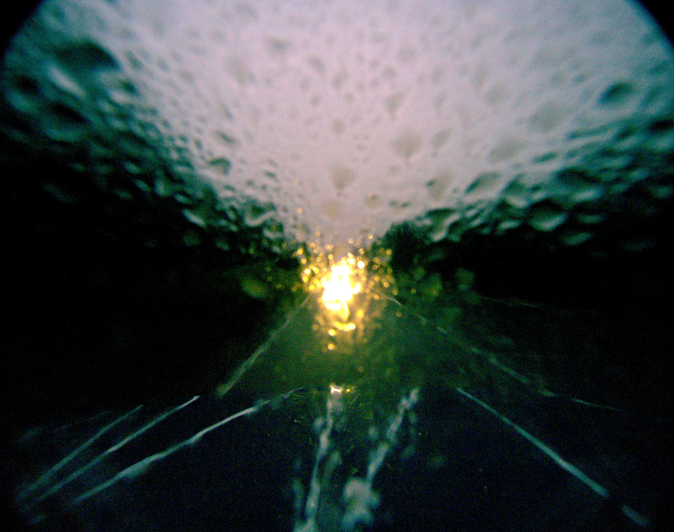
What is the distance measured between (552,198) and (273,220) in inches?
1405

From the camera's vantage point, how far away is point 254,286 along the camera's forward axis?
13050 millimetres

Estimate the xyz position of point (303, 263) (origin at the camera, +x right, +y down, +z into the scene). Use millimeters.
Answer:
(-6750, -971, 45187)

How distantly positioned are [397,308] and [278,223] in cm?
3357

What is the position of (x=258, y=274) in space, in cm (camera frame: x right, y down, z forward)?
(-605, 46, 1787)

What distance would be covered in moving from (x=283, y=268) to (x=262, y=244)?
1792 cm

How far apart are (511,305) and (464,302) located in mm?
1646

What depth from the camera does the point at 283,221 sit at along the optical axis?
38.5 metres

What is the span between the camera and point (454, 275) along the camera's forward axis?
28.6m

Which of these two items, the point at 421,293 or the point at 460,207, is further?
the point at 460,207

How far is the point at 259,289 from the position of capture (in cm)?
1293

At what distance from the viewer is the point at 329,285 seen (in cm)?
285

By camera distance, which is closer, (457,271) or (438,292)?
(438,292)

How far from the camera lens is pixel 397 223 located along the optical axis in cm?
5465

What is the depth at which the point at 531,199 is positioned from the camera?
23050mm

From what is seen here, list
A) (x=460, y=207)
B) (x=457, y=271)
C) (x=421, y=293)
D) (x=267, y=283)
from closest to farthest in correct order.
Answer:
(x=421, y=293), (x=267, y=283), (x=457, y=271), (x=460, y=207)

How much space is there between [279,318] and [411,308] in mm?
4760

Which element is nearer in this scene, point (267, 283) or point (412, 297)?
point (412, 297)

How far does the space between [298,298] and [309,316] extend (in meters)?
5.42

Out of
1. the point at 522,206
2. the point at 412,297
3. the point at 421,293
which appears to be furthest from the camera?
the point at 522,206

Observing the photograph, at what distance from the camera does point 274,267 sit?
86.6ft

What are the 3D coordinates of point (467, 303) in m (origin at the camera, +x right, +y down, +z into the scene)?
(5.17, 1.39, 9.46)

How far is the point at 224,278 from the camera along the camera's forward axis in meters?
12.4
